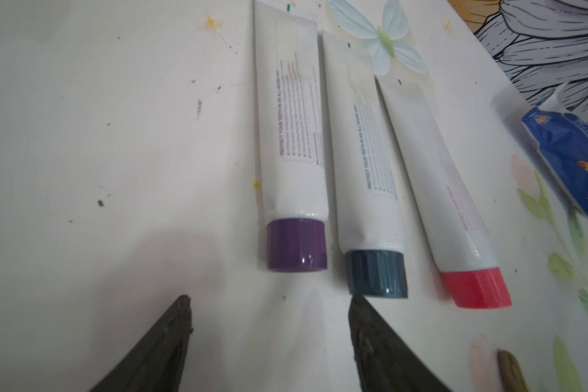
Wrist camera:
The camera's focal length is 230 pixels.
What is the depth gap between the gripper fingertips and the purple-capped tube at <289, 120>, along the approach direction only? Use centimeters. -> 6.1 centimeters
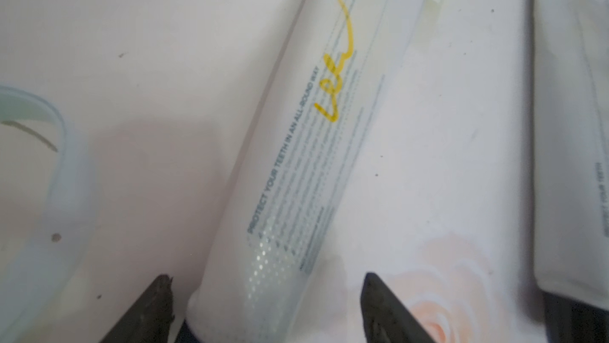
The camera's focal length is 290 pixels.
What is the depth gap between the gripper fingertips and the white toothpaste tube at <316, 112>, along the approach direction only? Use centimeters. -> 2.9 centimeters
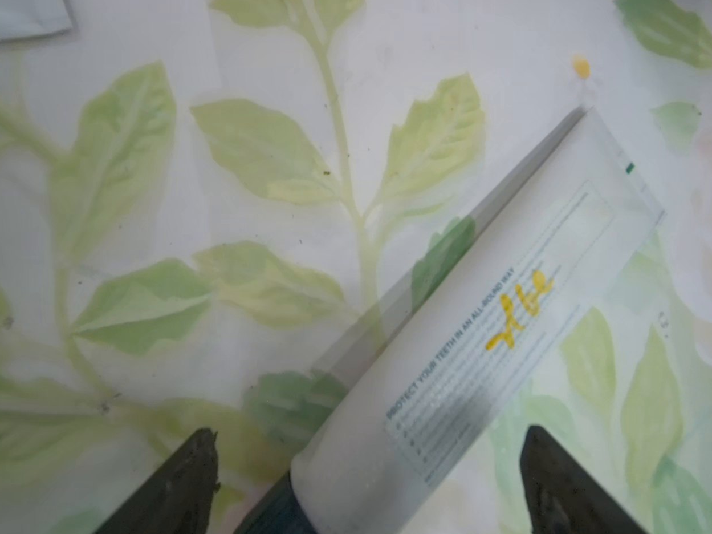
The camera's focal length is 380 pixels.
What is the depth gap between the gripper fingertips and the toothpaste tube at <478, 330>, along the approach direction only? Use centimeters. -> 3.4 centimeters
